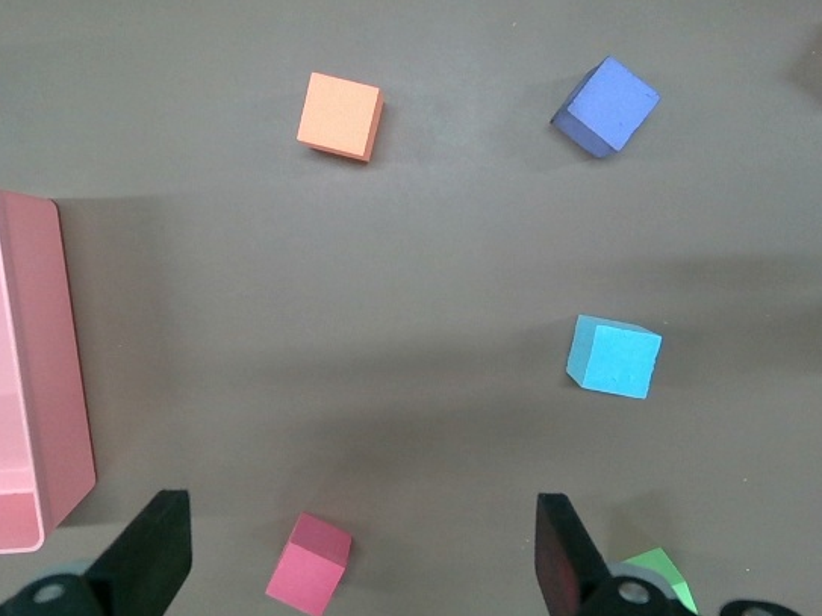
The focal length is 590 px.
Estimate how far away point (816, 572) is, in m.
0.60
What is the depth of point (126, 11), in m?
0.55
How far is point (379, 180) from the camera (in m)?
0.57
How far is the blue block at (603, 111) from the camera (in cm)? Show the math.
True size ≈ 7.2 cm
Endpoints: (579, 143), (633, 74)
Size in pixels = √((633 - 579)² + (143 - 74)²) = 88 px
Depth = focal length × true size / size in pixels = 590 × 7.2 / 88 = 48.3 cm
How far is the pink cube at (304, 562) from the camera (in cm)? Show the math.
True size ≈ 5.9 cm
Endpoints: (282, 552), (340, 579)
Size in pixels = √((340 - 282)² + (579 - 552)²) = 64 px
Depth = focal length × true size / size in pixels = 590 × 5.9 / 64 = 54.4 cm
